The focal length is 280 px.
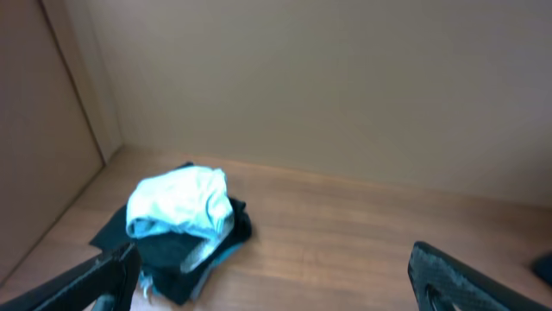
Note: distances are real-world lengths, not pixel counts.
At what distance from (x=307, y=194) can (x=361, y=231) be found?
0.189 meters

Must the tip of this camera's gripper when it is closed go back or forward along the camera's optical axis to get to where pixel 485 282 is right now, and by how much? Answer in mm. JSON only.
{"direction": "back", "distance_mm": 30}

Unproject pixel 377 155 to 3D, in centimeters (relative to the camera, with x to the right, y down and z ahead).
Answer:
(30.8, -0.3, 85.3)

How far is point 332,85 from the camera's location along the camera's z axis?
72.3cm

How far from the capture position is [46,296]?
0.059m

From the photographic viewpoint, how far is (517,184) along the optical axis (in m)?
0.862

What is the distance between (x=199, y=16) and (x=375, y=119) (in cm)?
52.0

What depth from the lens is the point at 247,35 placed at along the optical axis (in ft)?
2.185

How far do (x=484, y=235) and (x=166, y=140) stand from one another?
3.309ft

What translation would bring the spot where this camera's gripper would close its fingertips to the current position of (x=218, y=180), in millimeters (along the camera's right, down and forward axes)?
(-135, 25, 565)

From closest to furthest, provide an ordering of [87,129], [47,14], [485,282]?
[485,282] < [47,14] < [87,129]

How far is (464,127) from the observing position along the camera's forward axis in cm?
75.4

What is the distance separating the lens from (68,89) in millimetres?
677

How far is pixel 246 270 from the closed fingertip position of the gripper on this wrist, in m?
0.613

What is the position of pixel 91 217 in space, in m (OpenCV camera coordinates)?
(-0.481, 0.159, 0.723)

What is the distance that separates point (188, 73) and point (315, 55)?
33.9 cm

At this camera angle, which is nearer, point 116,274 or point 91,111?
point 116,274

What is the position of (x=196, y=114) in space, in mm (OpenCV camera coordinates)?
(-239, -123, 834)

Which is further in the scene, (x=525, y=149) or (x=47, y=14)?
(x=525, y=149)

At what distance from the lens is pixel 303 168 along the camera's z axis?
92.6 centimetres

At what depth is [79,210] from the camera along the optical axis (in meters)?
0.735

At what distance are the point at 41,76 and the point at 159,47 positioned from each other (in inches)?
10.26

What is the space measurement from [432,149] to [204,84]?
2.225 feet

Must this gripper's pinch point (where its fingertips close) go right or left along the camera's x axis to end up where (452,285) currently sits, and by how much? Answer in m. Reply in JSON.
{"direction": "right", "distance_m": 0.047}

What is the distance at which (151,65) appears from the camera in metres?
0.746

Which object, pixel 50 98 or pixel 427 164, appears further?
pixel 427 164

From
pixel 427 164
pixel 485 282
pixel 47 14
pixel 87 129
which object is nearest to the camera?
pixel 485 282
